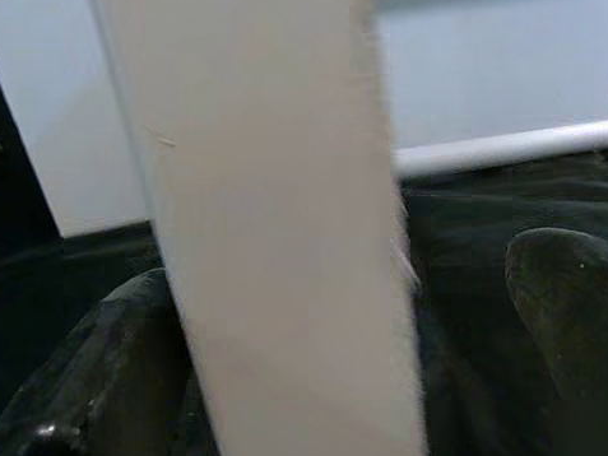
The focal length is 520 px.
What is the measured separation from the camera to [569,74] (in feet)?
1.872

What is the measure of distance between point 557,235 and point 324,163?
0.148ft

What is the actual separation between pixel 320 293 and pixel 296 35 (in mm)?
36

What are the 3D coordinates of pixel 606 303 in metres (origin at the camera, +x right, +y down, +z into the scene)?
(0.041, 0.010, 0.069)

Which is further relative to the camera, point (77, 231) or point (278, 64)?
point (77, 231)

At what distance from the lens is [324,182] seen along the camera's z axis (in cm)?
7.0

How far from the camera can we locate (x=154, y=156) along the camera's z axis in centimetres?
6.7

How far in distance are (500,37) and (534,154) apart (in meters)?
0.138

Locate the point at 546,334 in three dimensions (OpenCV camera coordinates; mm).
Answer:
(40, 18, 85)

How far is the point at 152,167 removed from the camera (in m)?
0.068

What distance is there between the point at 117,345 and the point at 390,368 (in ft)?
0.133

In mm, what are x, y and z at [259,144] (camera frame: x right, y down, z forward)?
(-6, -11, 68)

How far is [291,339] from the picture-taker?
0.253 feet

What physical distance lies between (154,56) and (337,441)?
2.52 inches

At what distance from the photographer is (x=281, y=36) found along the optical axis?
0.064 m

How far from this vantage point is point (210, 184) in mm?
69

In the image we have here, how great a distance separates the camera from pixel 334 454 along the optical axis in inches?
3.34

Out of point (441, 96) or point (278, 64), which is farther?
point (441, 96)

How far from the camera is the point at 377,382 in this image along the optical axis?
81 millimetres

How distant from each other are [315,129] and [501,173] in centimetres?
58.7
